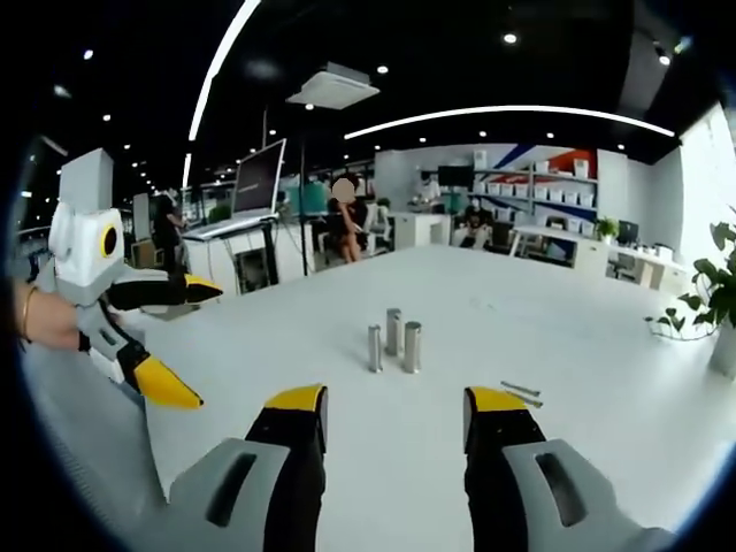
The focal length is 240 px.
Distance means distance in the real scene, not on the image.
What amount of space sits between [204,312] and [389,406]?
441mm

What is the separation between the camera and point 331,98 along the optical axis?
2631 millimetres

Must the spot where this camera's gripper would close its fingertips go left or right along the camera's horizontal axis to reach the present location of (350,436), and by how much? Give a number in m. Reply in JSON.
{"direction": "left", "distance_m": 0.035}

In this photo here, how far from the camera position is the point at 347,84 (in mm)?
2247

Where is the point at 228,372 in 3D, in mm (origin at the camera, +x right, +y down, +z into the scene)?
(-207, 121, 262)

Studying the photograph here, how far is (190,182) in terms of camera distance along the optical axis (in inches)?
131.02

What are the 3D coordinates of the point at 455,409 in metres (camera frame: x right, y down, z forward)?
(0.076, 0.134, 0.223)

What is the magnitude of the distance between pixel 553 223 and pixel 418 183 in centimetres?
314.2

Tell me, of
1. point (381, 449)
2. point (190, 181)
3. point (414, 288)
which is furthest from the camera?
point (190, 181)

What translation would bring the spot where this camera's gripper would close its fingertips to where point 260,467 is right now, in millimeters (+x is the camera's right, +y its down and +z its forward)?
(-39, -9, -78)

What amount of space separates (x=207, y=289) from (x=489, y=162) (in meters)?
5.631

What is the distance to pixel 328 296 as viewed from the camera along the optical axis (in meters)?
0.530

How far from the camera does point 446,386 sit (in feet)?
0.847

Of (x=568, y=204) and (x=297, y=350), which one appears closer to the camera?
(x=297, y=350)

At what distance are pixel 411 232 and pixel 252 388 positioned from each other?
3.380 meters

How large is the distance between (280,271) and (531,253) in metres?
3.909

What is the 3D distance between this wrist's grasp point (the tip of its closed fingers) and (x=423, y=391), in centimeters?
14.9

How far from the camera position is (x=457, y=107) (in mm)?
3279

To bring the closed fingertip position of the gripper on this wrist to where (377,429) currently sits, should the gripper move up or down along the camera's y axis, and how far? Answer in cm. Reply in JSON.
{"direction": "down", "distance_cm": 7.9}

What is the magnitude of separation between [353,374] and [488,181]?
210.77 inches

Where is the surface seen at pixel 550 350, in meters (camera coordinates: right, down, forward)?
(0.260, 0.107, 0.305)

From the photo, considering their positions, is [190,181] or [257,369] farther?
[190,181]

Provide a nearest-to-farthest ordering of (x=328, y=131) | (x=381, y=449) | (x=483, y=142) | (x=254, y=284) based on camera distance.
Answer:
(x=381, y=449) → (x=328, y=131) → (x=254, y=284) → (x=483, y=142)

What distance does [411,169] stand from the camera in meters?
5.358

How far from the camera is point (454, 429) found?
0.648ft

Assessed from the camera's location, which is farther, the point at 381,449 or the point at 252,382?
the point at 252,382

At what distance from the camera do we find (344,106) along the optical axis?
3.012 metres
